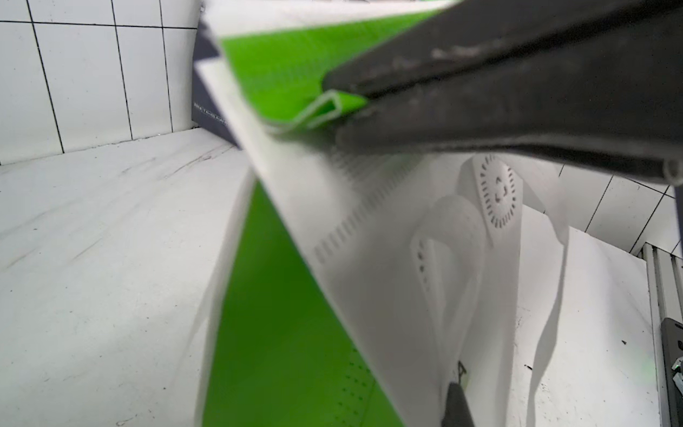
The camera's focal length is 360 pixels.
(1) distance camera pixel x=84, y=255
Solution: 0.38 meters from the camera.
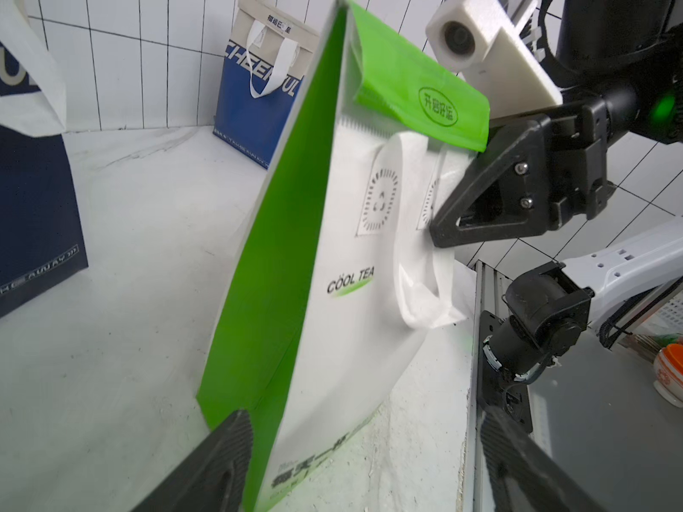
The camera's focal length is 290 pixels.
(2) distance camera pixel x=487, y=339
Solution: 0.42 meters from the camera.
